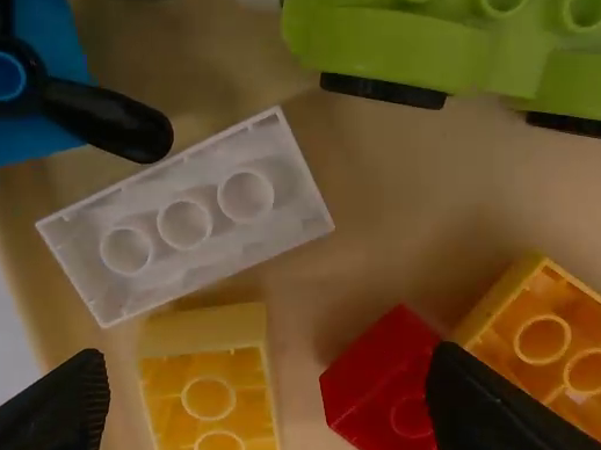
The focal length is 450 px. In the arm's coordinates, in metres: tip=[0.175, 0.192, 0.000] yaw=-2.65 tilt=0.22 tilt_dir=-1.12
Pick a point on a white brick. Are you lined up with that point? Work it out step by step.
White brick: pixel (186, 215)
Spot straight below the gripper: (265, 320)
Error right in the image: about -0.020 m
Error up in the image: about 0.027 m
Image right, in the arm's axes = (cos(yaw), sin(yaw)) = (cos(-2.65), sin(-2.65)) = (-0.882, -0.472)
Image up, in the arm's axes = (-sin(yaw), cos(yaw)) = (0.472, -0.882)
Move = error right * image right + error up * image up = -0.020 * (-0.882, -0.472) + 0.027 * (0.472, -0.882) = (0.030, -0.014) m
Target = tip + move = (0.175, 0.192) + (0.030, -0.014) = (0.205, 0.178) m
Distance to move = sqrt(0.030^2 + (-0.014)^2) = 0.033 m
Lined up (within 0.02 m)? 0.033 >= 0.02, so no
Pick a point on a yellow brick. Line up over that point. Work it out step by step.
Yellow brick: pixel (212, 407)
Spot straight below the gripper: (265, 320)
Error right in the image: about -0.015 m
Error up in the image: about -0.023 m
Image right, in the arm's axes = (cos(yaw), sin(yaw)) = (cos(-2.65), sin(-2.65)) = (-0.882, -0.472)
Image up, in the arm's axes = (-sin(yaw), cos(yaw)) = (0.472, -0.882)
Move = error right * image right + error up * image up = -0.015 * (-0.882, -0.472) + (-0.023) * (0.472, -0.882) = (0.002, 0.027) m
Target = tip + move = (0.175, 0.192) + (0.002, 0.027) = (0.177, 0.219) m
Distance to move = sqrt(0.002^2 + 0.027^2) = 0.027 m
Lined up before moving (within 0.02 m)? 0.027 >= 0.02, so no
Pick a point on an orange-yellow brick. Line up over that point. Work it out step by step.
Orange-yellow brick: pixel (556, 342)
Spot straight below the gripper: (265, 320)
Error right in the image: about 0.073 m
Error up in the image: about -0.004 m
Image right, in the arm's axes = (cos(yaw), sin(yaw)) = (cos(-2.65), sin(-2.65)) = (-0.882, -0.472)
Image up, in the arm's axes = (-sin(yaw), cos(yaw)) = (0.472, -0.882)
Move = error right * image right + error up * image up = 0.073 * (-0.882, -0.472) + (-0.004) * (0.472, -0.882) = (-0.066, -0.031) m
Target = tip + move = (0.175, 0.192) + (-0.066, -0.031) = (0.109, 0.161) m
Distance to move = sqrt((-0.066)^2 + (-0.031)^2) = 0.073 m
Lined up before moving (within 0.02 m)? 0.073 >= 0.02, so no
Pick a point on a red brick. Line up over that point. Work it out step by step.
Red brick: pixel (388, 383)
Spot straight below the gripper: (265, 320)
Error right in the image: about 0.030 m
Error up in the image: about -0.014 m
Image right, in the arm's axes = (cos(yaw), sin(yaw)) = (cos(-2.65), sin(-2.65)) = (-0.882, -0.472)
Image up, in the arm's axes = (-sin(yaw), cos(yaw)) = (0.472, -0.882)
Move = error right * image right + error up * image up = 0.030 * (-0.882, -0.472) + (-0.014) * (0.472, -0.882) = (-0.033, -0.002) m
Target = tip + move = (0.175, 0.192) + (-0.033, -0.002) = (0.142, 0.190) m
Distance to move = sqrt((-0.033)^2 + (-0.002)^2) = 0.033 m
Lined up before moving (within 0.02 m)? 0.033 >= 0.02, so no
